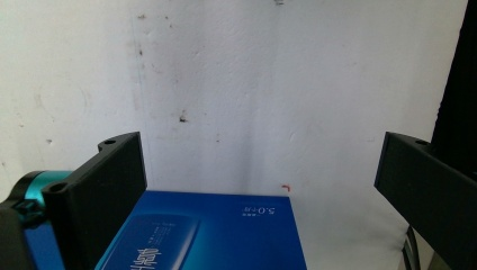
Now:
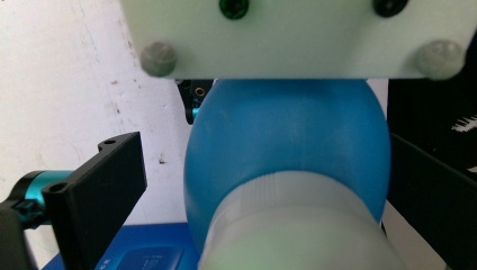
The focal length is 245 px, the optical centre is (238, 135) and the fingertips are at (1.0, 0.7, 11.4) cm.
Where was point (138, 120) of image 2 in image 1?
[163, 67]
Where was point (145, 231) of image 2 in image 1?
[153, 197]
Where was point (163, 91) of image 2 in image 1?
[198, 35]
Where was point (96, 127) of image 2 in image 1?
[111, 69]
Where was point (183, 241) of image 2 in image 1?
[199, 211]
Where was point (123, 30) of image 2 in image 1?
out of view
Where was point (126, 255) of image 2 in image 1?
[131, 221]
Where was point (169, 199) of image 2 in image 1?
[184, 164]
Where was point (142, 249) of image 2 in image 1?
[150, 215]
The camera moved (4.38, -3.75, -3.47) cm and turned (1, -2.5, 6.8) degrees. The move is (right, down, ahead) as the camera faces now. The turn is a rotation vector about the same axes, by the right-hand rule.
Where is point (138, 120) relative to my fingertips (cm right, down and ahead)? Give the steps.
In image 1: (163, 67)
Lens distortion: small
With the camera's turn undone = (163, 67) rotated by (-1, 2.5, -6.8) degrees = (168, 81)
Parallax in y = 81 − 120 = -39 px
Pixels from centre = 81 − 135 = -54 px
Depth = (focal length × move down − pixels from centre × move ahead) / parallax = (245 × (-3.75) − (-54) × (-3.47)) / (-39) = (-918.75 − 187.38) / (-39) = -1106.13 / (-39) = 28.4 cm
Right of the camera = (x − centre x) × depth / focal length = (138 − 238) × 28.4 / 245 = -11.6 cm
Down from the camera = (y − centre y) × depth / focal length = (120 − 135) × 28.4 / 245 = -1.7 cm
Offset = (right, down, depth) − fingertips = (-11.6, -1.7, 28.4) − (1.0, 0.7, 11.4) = (-12.6, -2.4, 17.0) cm
Between the fingers? no
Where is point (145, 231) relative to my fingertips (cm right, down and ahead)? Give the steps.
In image 1: (153, 197)
Lens distortion: small
With the camera's turn undone = (153, 197) rotated by (-1, 2.5, -6.8) degrees = (172, 210)
Parallax in x = 172 − 145 = 27 px
Pixels from centre = 172 − 238 = -66 px
Depth = (focal length × move right − pixels from centre × move ahead) / parallax = (245 × 4.38 − (-66) × (-3.47)) / 27 = (1073.1 − 229.02) / 27 = 844.08 / 27 = 31.3 cm
Right of the camera = (x − centre x) × depth / focal length = (145 − 238) × 31.3 / 245 = -11.9 cm
Down from the camera = (y − centre y) × depth / focal length = (231 − 135) × 31.3 / 245 = 12.3 cm
Offset = (right, down, depth) − fingertips = (-11.9, 12.3, 31.3) − (1.0, 0.7, 11.4) = (-12.9, 11.6, 19.9) cm
Between the fingers? no
